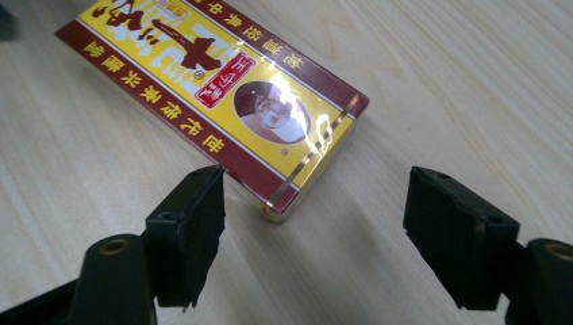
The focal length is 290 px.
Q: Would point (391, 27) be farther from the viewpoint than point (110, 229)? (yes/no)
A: Yes.
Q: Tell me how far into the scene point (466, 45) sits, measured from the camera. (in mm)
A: 159
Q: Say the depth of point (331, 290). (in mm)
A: 116
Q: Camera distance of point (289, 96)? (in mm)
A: 116
